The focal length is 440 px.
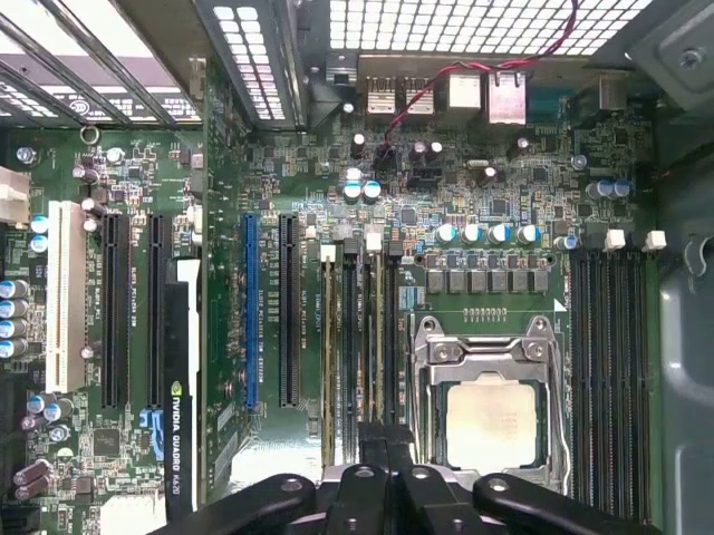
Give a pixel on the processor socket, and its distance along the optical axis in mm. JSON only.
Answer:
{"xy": [490, 421], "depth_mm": 209}

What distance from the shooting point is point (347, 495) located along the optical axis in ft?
0.323

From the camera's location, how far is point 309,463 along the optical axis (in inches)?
8.32

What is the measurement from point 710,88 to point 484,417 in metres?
0.161

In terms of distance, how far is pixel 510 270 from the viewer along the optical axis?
0.215 metres

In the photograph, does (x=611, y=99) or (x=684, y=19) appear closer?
(x=684, y=19)

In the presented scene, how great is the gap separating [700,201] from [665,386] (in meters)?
0.092

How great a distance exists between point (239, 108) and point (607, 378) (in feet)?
0.700

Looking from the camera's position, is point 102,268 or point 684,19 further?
point 102,268

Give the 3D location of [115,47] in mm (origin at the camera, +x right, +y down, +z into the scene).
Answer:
(-79, -75, 144)

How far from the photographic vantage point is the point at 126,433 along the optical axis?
20.8 cm

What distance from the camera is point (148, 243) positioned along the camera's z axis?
0.669 feet

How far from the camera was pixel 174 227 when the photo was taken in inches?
8.37

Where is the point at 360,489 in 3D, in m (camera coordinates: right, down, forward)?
(0.001, 0.050, 0.102)

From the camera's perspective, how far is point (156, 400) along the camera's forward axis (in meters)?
0.205

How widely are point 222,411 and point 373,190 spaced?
11.7cm

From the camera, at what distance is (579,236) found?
222mm
